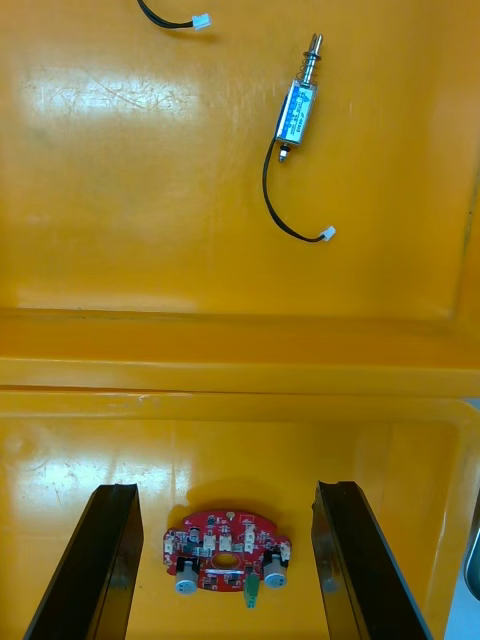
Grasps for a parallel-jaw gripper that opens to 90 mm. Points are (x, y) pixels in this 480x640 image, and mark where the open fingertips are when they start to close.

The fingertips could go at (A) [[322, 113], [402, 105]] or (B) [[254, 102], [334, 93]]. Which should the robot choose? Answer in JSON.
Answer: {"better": "B", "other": "misses"}

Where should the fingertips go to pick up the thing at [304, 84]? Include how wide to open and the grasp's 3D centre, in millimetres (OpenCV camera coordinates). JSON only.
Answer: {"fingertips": [[267, 84], [330, 104]], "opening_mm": 35, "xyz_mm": [36, -115, 207]}

